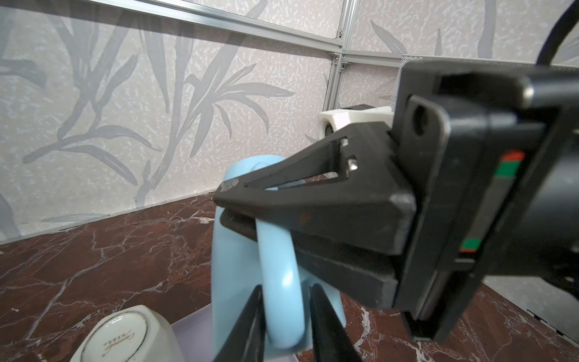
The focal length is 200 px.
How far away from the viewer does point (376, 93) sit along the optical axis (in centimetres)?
61.0

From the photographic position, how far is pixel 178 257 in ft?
1.267

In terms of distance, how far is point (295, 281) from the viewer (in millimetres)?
72

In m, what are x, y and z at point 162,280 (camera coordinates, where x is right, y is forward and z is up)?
(-0.215, 0.345, -0.160)

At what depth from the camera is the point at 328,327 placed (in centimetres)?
6.7

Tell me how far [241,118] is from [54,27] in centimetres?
35.8

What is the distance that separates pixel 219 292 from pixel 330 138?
0.091m

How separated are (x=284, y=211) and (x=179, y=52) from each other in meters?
0.507

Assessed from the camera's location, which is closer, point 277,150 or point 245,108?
point 245,108

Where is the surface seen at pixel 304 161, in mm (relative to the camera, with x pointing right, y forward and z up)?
(8, 101, 9)

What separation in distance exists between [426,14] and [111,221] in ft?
2.762

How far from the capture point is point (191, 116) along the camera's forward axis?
503mm

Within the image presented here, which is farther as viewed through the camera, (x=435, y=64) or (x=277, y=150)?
(x=277, y=150)

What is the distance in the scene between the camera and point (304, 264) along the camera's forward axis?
8.4cm

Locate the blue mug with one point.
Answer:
(234,266)

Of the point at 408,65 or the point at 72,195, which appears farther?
the point at 72,195

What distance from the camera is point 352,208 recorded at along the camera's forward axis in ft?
0.197

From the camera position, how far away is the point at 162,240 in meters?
0.413
